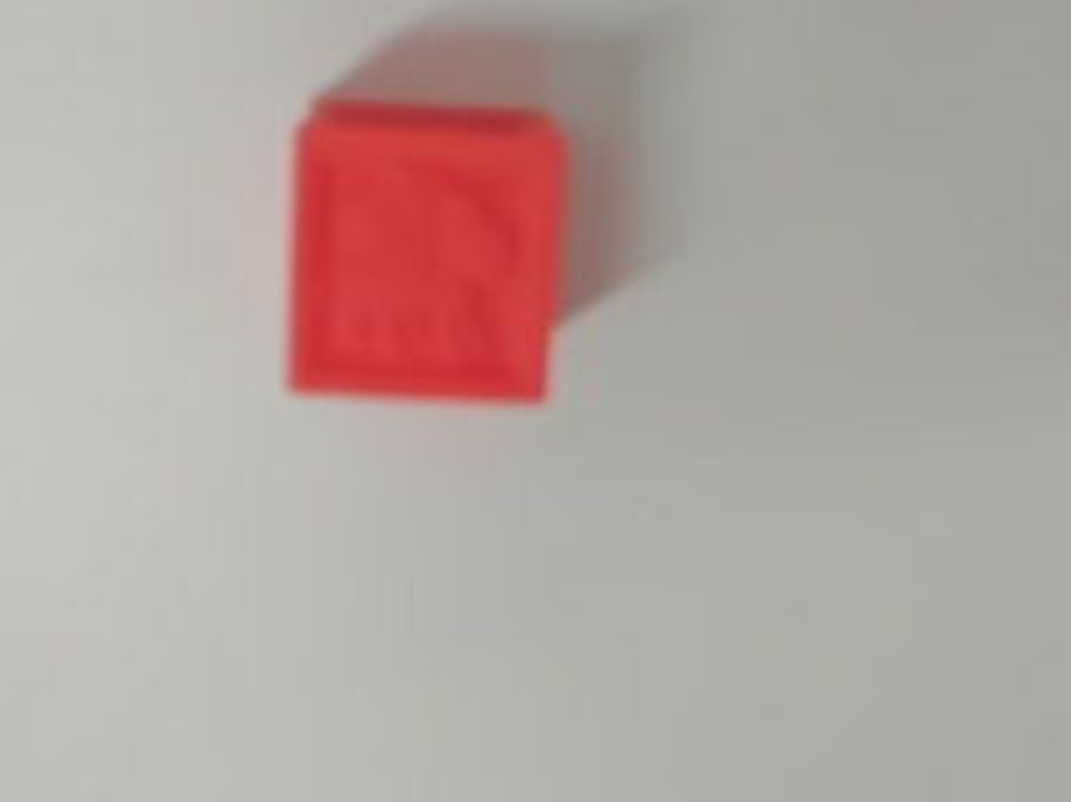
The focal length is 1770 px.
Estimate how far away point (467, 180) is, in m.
0.354
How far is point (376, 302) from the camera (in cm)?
35.9
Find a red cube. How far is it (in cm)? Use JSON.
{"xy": [428, 218], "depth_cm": 35.5}
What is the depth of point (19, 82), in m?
0.397
